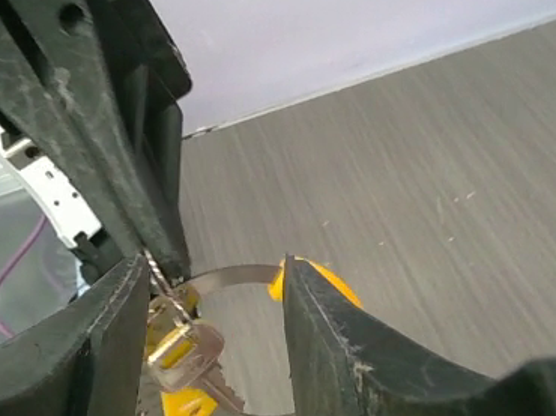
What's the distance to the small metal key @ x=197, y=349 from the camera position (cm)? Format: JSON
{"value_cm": 18.5}
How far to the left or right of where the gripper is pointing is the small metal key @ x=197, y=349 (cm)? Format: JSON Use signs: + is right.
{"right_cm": -0.6}
